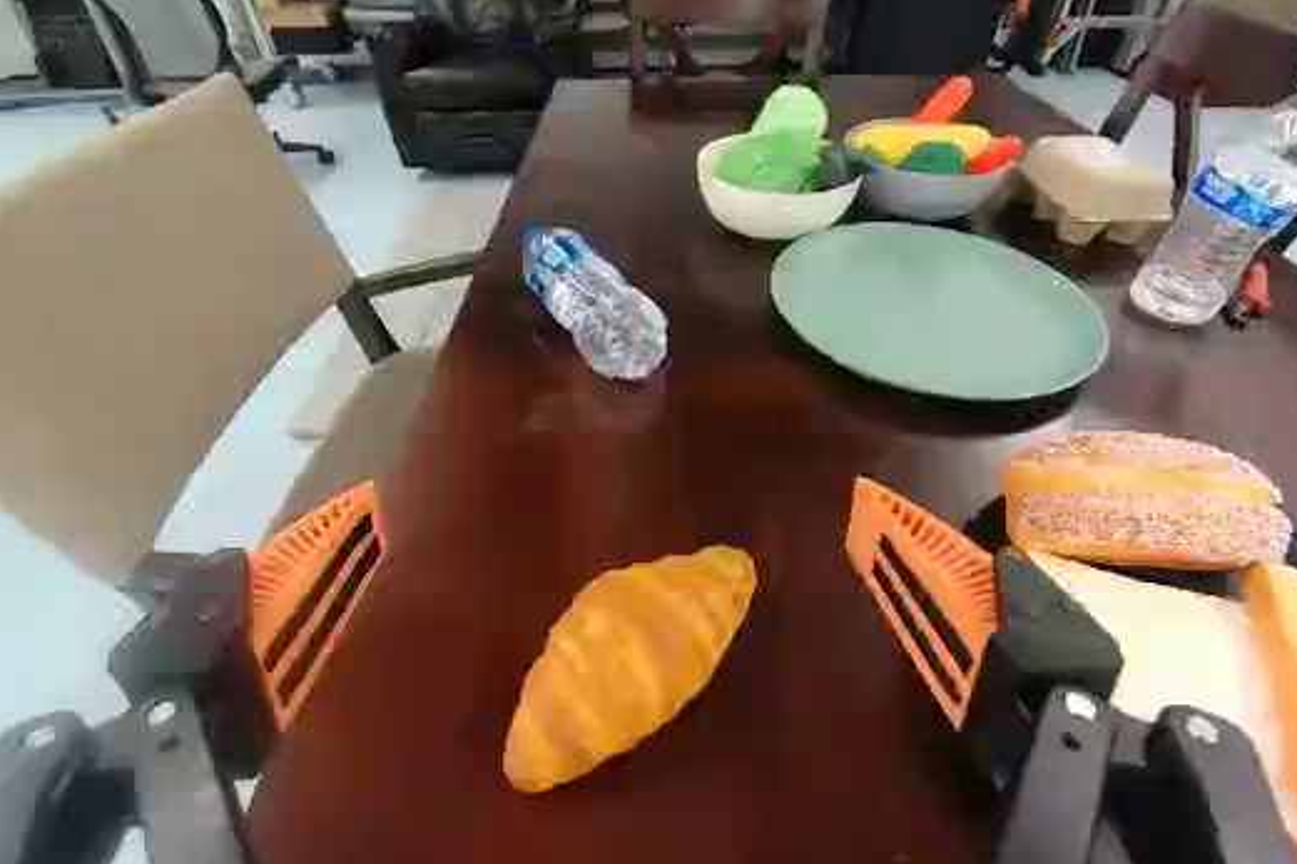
Input: For the golden croissant and the green plate, which is farther from the camera? Tell me briefly.
Output: That's the green plate.
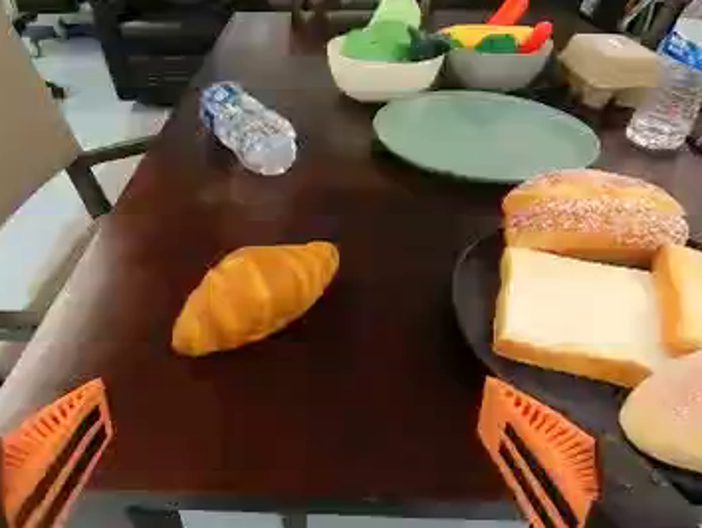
Input: For the black plate located at (472, 298) and the green plate located at (488, 135), which is farther from the camera? Tell me briefly.
Output: That's the green plate.
